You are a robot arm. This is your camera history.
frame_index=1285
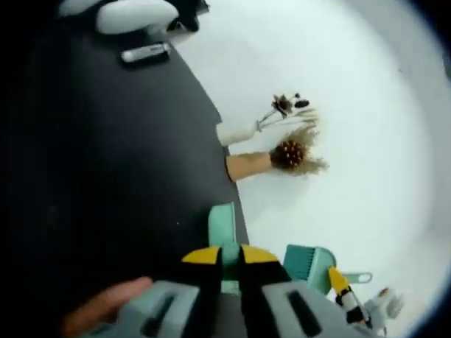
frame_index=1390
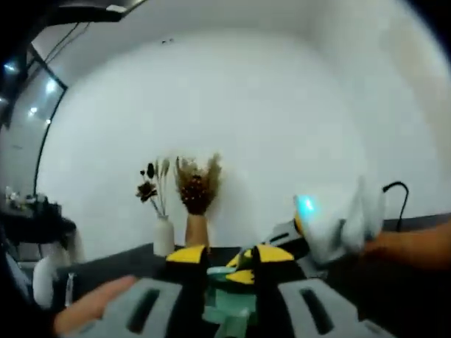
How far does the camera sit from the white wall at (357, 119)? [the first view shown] Around 20.8 inches
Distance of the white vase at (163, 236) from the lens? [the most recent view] Around 17.1 inches
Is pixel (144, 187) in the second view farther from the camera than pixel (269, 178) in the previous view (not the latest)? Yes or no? No
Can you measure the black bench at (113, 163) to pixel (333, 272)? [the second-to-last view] Around 12.5 inches
